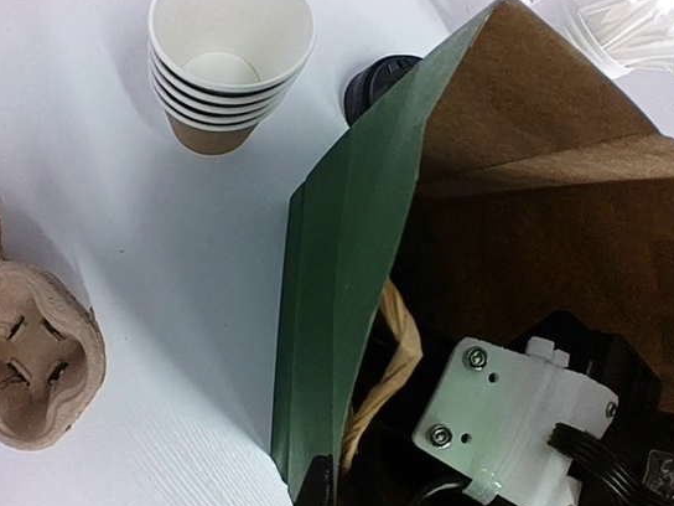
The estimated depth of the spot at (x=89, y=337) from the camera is 0.215 meters.
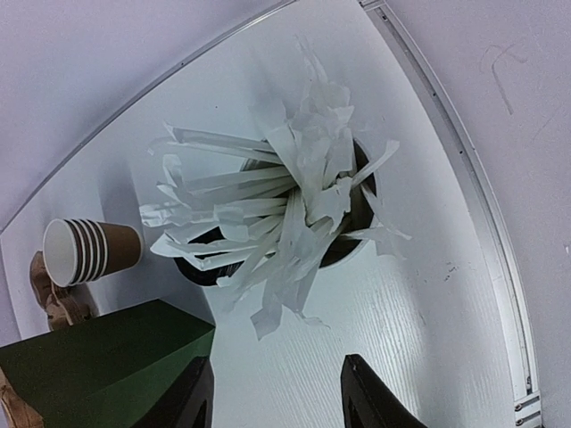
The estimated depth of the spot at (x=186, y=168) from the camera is 0.422 meters.
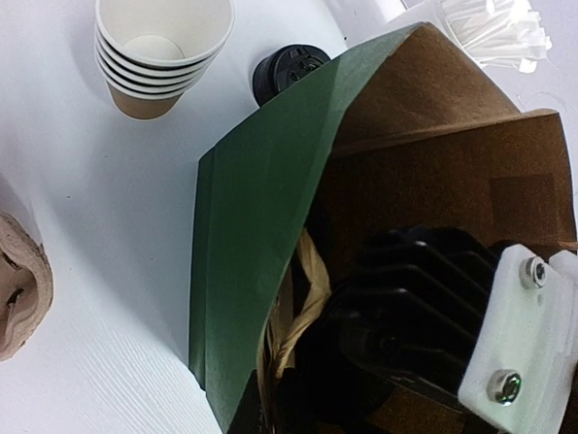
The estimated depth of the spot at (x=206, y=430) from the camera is 0.293 meters.
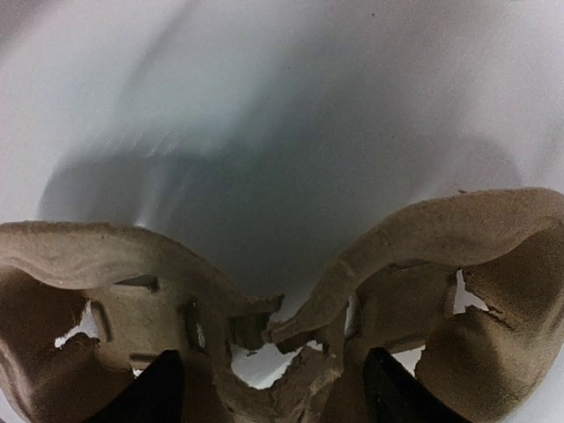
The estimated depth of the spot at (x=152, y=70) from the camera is 0.086 meters.
